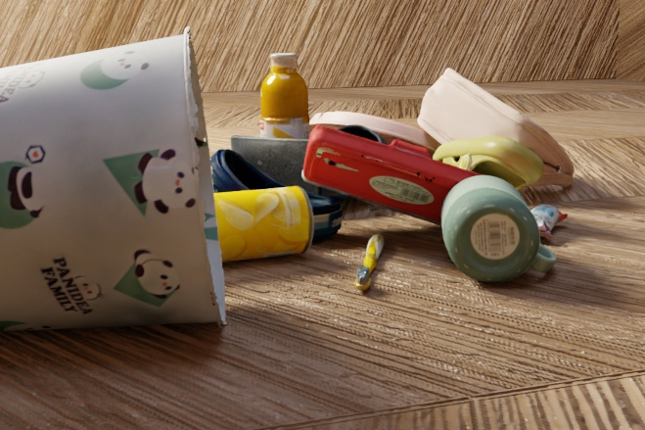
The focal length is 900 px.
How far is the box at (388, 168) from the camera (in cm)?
95.2
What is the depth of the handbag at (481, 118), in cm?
124.3
